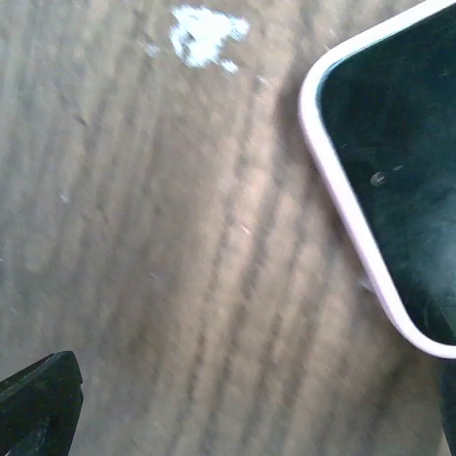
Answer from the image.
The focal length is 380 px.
Q1. Is the phone on the left or right of the gripper as seen in the photo?
[1] right
[2] left
A1. 1

Q2. After going 4 cm forward, am I still short of the phone?
[1] Yes
[2] No
A2. 2

